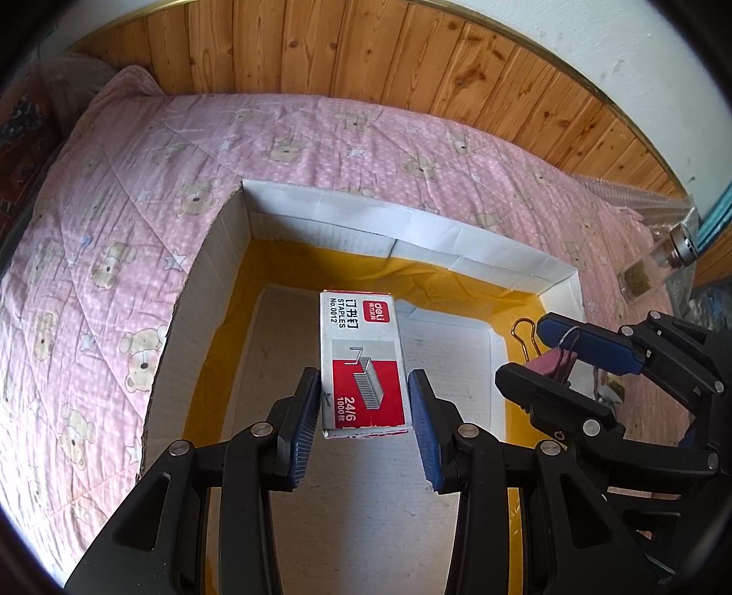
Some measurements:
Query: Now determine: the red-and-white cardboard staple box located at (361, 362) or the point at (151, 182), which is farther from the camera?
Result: the point at (151, 182)
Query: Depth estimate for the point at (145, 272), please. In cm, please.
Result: roughly 21.7 cm
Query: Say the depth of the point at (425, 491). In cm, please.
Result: roughly 18.9 cm
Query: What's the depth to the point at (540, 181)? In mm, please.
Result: roughly 417 mm
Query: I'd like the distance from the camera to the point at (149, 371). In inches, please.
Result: roughly 7.3 in
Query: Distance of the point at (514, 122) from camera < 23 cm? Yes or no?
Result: no
